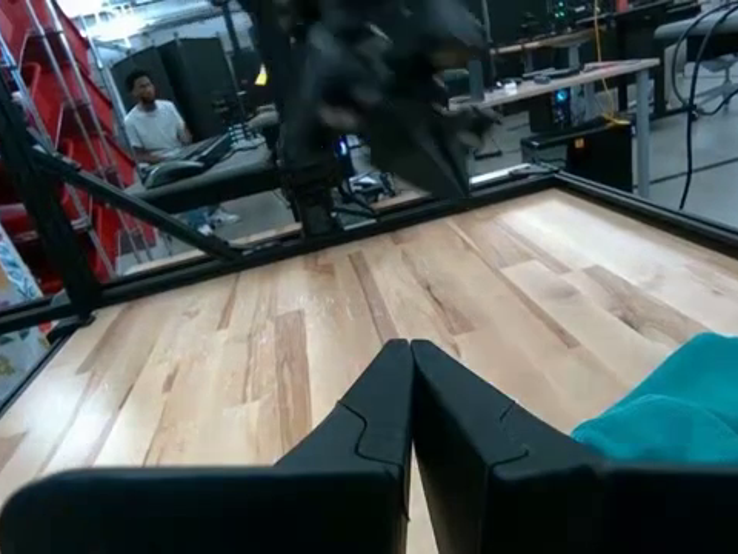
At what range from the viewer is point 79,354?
0.585m

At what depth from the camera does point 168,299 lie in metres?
0.697

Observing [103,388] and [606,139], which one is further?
[606,139]

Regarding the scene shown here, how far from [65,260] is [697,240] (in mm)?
800

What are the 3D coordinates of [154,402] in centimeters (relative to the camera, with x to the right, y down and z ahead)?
(-19.3, 11.3, 44.4)

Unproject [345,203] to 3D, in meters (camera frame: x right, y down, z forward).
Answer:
(-0.039, -0.120, 0.818)

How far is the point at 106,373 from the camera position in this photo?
0.520 m

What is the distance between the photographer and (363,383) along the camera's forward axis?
80 mm

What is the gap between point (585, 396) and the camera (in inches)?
13.16

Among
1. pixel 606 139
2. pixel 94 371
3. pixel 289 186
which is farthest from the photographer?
pixel 606 139

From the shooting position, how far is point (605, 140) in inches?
101.95

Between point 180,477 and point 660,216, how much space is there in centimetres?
65.4

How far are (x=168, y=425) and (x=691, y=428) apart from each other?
14.59 inches

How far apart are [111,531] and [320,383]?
38.8 cm

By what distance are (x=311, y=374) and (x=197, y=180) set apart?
896 mm

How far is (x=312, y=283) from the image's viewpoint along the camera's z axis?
2.081ft

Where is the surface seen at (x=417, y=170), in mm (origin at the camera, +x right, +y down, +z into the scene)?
(35, -77, 357)

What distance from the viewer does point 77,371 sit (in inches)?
21.24

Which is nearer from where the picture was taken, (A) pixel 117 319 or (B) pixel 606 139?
(A) pixel 117 319

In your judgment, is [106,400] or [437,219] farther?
[437,219]

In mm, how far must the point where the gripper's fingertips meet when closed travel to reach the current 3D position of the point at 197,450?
314

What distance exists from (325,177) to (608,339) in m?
0.487

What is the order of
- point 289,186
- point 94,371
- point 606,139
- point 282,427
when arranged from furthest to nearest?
point 606,139, point 289,186, point 94,371, point 282,427

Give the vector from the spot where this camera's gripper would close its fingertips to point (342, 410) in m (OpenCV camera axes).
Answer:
(-0.014, 0.000, -0.038)

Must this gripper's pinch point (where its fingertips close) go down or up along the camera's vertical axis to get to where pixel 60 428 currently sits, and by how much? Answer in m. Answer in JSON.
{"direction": "down", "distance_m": 0.114}

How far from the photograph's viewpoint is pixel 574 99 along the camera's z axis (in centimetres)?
278.7

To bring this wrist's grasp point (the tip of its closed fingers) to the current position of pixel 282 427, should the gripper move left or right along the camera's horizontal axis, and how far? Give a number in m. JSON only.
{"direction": "left", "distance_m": 0.076}
